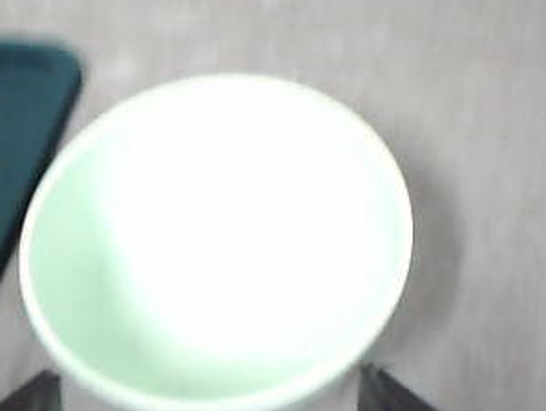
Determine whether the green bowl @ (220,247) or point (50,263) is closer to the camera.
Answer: point (50,263)
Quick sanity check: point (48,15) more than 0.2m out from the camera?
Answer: yes
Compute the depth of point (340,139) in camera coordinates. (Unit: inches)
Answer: 12.7in from the camera.
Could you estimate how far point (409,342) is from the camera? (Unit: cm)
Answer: Its depth is about 31.7cm.
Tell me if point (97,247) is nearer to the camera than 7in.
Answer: no
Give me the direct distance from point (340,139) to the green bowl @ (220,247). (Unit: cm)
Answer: It's about 6.9cm.
